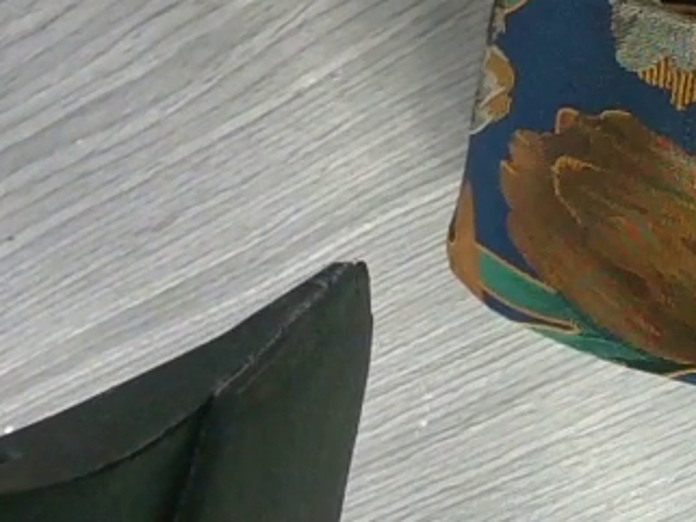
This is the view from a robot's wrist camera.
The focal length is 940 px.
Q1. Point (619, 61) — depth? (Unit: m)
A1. 0.13 meters

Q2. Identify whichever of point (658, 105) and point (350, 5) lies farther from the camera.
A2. point (350, 5)

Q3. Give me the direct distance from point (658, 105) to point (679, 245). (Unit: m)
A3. 0.02 meters

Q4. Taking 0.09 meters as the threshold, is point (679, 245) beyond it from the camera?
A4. yes

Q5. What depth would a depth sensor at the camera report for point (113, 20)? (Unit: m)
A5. 0.20 meters

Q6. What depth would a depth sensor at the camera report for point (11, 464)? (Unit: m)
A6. 0.08 meters

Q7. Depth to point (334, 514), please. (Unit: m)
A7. 0.14 meters

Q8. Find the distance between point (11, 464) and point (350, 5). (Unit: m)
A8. 0.13 meters

